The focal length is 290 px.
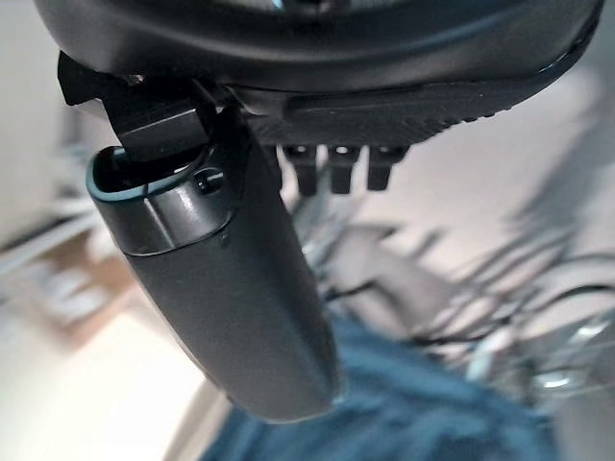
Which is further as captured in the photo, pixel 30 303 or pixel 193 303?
pixel 30 303

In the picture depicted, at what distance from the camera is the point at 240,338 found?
0.075 metres

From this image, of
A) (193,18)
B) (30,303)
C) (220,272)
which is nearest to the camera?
(193,18)

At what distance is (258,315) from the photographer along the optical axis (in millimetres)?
73

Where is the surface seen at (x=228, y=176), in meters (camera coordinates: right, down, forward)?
(-0.016, -0.014, 0.061)

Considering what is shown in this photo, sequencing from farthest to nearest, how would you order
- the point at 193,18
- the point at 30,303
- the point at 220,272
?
the point at 30,303 → the point at 220,272 → the point at 193,18

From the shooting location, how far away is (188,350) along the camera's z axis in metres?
0.079

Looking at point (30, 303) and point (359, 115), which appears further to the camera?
point (30, 303)

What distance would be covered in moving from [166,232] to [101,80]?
32mm

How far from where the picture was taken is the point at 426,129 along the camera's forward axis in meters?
0.077

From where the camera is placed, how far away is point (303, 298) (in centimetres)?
8.1

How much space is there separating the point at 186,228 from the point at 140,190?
0.011 metres

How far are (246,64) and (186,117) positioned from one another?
1.5 centimetres

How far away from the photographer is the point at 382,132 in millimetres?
82

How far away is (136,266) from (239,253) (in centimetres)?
2.4

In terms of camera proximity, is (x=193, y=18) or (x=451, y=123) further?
(x=451, y=123)

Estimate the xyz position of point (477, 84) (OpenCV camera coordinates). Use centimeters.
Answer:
(3.6, -3.2, 6.0)

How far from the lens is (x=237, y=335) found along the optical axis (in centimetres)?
7.5

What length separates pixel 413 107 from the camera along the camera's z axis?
6.4cm

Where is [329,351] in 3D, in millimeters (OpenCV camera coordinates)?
(7, 36, 93)

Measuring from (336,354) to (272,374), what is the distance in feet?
0.082

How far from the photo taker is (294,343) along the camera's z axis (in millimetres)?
81
